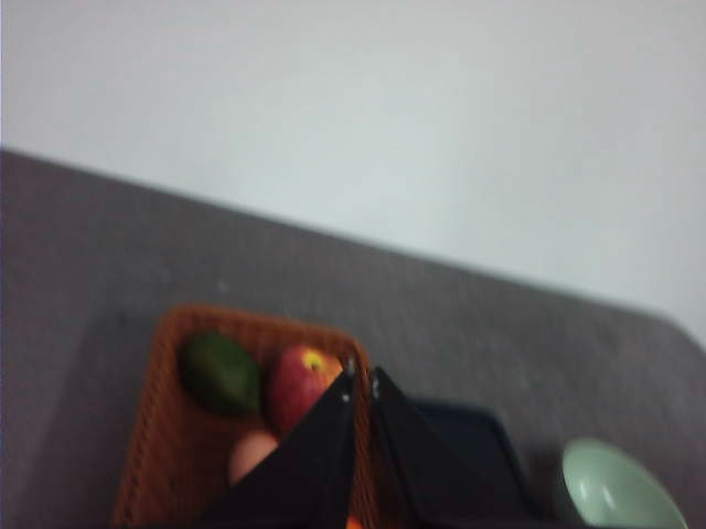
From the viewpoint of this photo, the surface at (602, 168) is 0.838 meters away.
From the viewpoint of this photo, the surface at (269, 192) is 0.756 meters away.
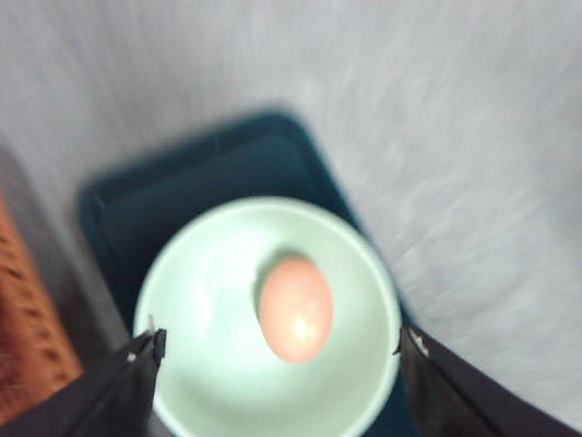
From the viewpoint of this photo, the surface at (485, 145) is 0.378 meters away.
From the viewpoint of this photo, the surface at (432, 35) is 0.397 meters away.
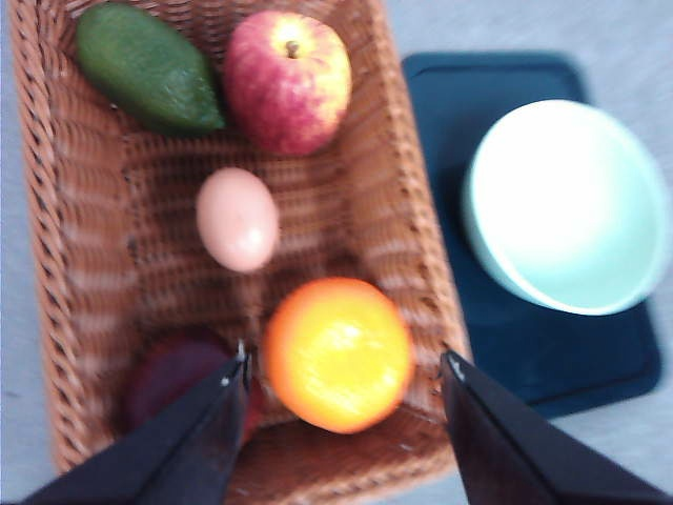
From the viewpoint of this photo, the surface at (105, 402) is 0.227 meters away.
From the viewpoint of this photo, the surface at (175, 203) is 0.286 meters away.
